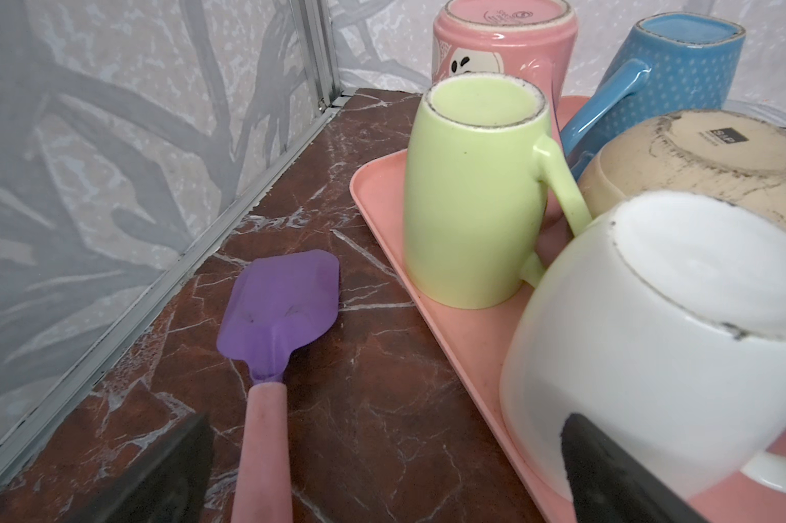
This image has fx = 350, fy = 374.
1. distance from camera to the pink tray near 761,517?
[1] 0.14 metres
[2] 0.31 metres
[3] 0.21 metres
[1]
2. Measure how far the green mug near 486,161 is from the gripper's fingertips.
[1] 0.11 metres
[2] 0.06 metres
[1]
3. I'd like to know the vertical offset, gripper frame, from my fingers' line to the blue mug near 672,69.
[1] 0.08 metres down
[2] 0.08 metres up
[2]
4. How much space is there between your fingertips and the pink ghost mug near 500,31?
[1] 0.88 metres
[2] 0.19 metres
[3] 0.41 metres
[2]
5. How much approach distance remains between the fingertips and the blue mug near 672,69?
[1] 0.09 metres
[2] 0.15 metres
[2]
6. How far should I advance the hand so its fingertips are level with the purple spatula?
[1] 0.05 metres
[2] 0.09 metres
[3] 0.27 metres
[4] 0.16 metres
[2]
7. How far is the white mug near 678,337 from my fingertips?
[1] 0.04 metres
[2] 0.08 metres
[2]
8. How far is the purple spatula laterally from where the fingertips are?
[1] 0.06 metres left
[2] 0.06 metres right
[1]
